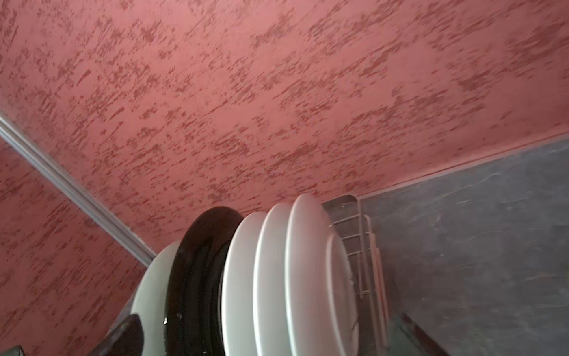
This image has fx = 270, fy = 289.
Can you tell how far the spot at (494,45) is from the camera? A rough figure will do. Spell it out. Three hundred eighty-one millimetres
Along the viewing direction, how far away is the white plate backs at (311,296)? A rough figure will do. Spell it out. Two hundred twenty millimetres
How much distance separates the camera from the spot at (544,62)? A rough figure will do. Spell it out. Three hundred eighty-three millimetres
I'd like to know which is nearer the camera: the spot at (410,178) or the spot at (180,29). The spot at (180,29)
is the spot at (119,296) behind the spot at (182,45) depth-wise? Yes
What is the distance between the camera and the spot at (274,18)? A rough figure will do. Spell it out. Four hundred one millimetres
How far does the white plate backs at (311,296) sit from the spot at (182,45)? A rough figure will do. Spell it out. Four hundred twenty-two millimetres
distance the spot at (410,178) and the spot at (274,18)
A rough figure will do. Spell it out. Three hundred fifty millimetres
